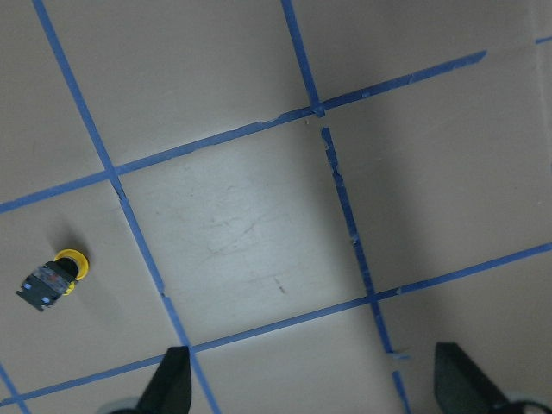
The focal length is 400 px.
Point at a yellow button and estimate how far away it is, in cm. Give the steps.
Position in the image: (53, 277)
Edges: (26, 300), (85, 257)
Size in the image = √((85 − 26)² + (300 − 257)²) = 73 px
Actual size ≈ 7.9 cm
Depth = focal length × actual size ÷ size in the image = 400 × 7.9 ÷ 73 = 43.3 cm
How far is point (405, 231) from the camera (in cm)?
47.1
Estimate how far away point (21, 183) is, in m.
0.448
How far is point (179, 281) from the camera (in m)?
0.483
